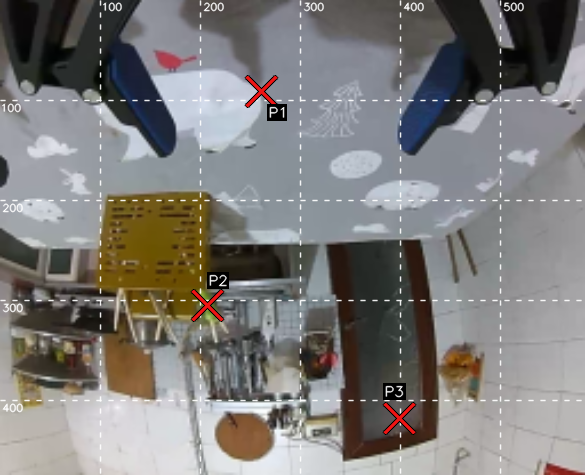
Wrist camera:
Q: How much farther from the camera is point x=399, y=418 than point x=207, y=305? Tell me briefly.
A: 100.2 cm behind.
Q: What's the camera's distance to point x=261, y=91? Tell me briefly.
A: Roughly 19.0 cm.
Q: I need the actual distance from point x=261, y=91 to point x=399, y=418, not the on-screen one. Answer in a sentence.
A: It comes to 187.1 cm.
